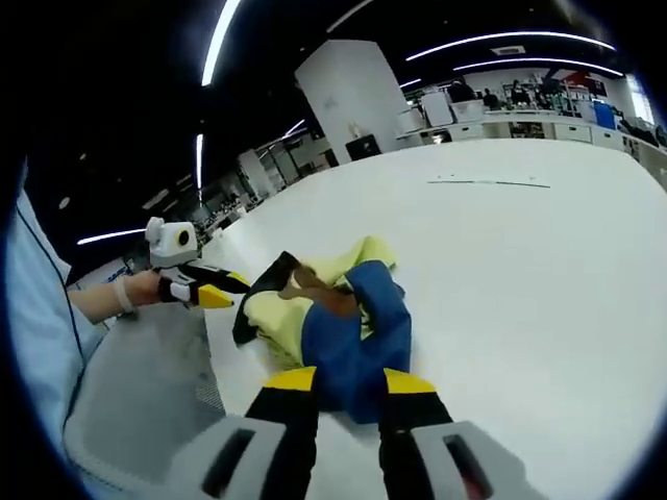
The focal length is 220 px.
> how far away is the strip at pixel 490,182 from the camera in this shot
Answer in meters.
0.353 meters
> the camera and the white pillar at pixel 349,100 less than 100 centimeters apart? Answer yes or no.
no
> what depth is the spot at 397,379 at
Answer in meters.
0.094 meters
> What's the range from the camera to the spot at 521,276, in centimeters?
16.3 centimeters
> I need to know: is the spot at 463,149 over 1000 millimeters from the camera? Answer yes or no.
no
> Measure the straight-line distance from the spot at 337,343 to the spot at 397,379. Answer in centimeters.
6.9 centimeters
